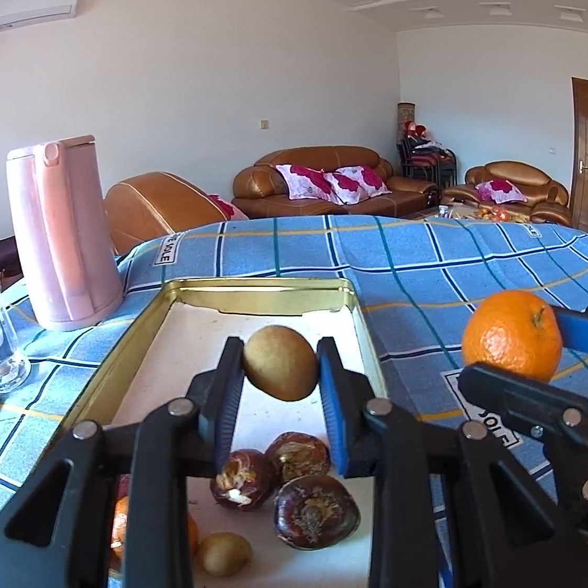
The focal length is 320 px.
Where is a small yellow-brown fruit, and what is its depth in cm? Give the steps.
Location: (278, 360)
Opposite edges: (247, 341), (317, 383)
Span in the image = √((317 - 247)² + (383 - 341)²) = 82 px
Real span ≈ 2.9 cm
Distance from the camera = focal length · real span / span in the image = 320 · 2.9 / 82 = 11.3 cm
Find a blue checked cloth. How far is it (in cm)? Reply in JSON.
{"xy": [421, 277], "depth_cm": 40.1}
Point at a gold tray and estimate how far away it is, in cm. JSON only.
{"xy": [278, 296], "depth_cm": 33.7}
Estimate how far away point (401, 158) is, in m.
3.959
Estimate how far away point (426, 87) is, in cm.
370.2
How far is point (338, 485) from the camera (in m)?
0.135
